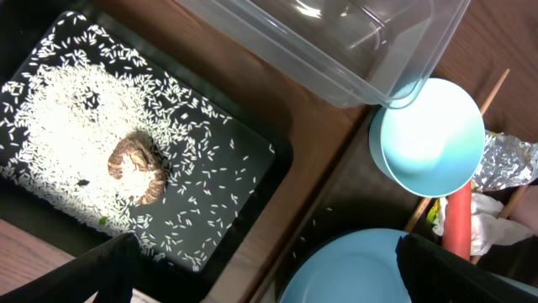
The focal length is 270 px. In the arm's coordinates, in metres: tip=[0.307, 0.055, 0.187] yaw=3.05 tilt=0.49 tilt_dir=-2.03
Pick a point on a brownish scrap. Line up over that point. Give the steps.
Brownish scrap: at (134, 168)
Going straight down, the gripper lands at: (234, 184)
Gap right in the picture: about -0.092 m
Gap up in the picture: about 0.018 m
Picture right, in the arm's axes = (cos(yaw), sin(yaw)) = (cos(3.05), sin(3.05)) = (-0.996, 0.091)
Picture up, in the arm's axes = (-sin(yaw), cos(yaw)) = (-0.091, -0.996)
Move = gap right * picture right + gap up * picture up = -0.092 * (-0.996, 0.091) + 0.018 * (-0.091, -0.996) = (0.090, -0.026) m
Goal = tip + move = (0.307, 0.055) + (0.090, -0.026) = (0.397, 0.029) m
Distance to move = sqrt(0.090^2 + (-0.026)^2) = 0.094 m
Lined up before the move (within 0.02 m)? 0.094 >= 0.02, so no
